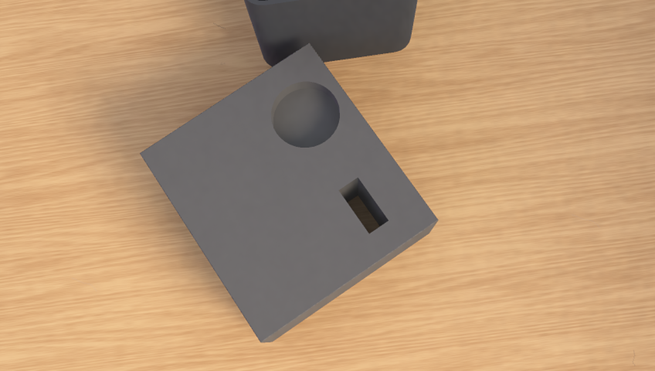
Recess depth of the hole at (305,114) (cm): 1.3
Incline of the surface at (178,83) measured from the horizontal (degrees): 0
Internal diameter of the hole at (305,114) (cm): 4.7
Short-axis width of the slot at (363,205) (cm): 1.5
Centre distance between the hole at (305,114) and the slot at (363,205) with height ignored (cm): 7.3
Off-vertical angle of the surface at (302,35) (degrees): 0
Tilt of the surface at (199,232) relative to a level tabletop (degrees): 0
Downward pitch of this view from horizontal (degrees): 78
